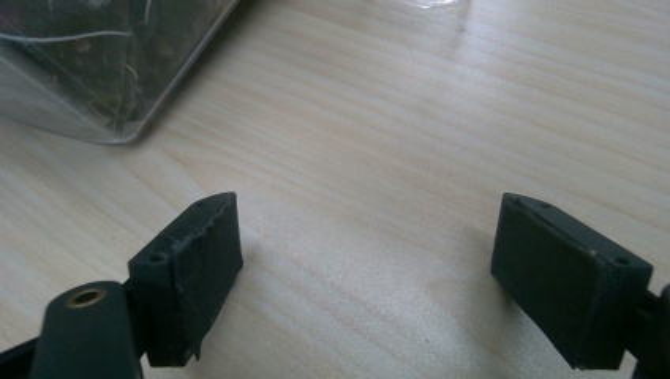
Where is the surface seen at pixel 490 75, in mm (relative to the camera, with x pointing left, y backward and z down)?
(-65, -141, -47)

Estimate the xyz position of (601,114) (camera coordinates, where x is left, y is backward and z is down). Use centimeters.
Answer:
(-10.3, -13.2, -2.9)

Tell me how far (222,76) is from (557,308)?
0.136m

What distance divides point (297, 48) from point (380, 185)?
75 mm

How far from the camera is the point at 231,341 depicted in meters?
0.093

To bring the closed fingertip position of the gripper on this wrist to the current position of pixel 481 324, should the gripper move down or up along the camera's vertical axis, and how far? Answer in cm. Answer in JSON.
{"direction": "down", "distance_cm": 3.1}

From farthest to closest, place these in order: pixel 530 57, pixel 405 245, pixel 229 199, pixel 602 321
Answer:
pixel 530 57
pixel 405 245
pixel 229 199
pixel 602 321

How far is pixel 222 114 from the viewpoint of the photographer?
131 mm

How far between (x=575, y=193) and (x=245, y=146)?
4.53 inches

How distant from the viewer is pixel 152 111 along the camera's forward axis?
0.398 feet

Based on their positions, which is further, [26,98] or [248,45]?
[248,45]

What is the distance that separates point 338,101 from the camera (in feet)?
0.440

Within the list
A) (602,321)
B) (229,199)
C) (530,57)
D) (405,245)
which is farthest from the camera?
(530,57)

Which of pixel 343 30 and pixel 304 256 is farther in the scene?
pixel 343 30

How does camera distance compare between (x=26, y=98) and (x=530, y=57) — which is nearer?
(x=26, y=98)

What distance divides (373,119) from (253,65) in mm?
57

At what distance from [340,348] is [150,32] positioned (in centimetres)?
11.2

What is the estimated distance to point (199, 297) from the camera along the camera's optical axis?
69mm

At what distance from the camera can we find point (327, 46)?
0.150 metres

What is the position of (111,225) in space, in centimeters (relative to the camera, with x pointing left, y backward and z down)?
(7.2, -11.0, 1.2)

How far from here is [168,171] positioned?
11.9cm

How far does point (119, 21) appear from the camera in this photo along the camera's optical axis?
0.098 metres

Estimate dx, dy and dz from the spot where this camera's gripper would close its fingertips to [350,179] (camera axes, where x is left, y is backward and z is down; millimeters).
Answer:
(4, -5, -10)

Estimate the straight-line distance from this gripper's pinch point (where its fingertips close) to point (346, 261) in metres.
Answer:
0.018

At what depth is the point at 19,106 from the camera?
11.0 centimetres

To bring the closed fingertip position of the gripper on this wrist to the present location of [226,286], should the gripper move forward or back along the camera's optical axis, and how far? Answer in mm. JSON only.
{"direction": "back", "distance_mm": 24}

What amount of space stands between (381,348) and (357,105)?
0.086 m
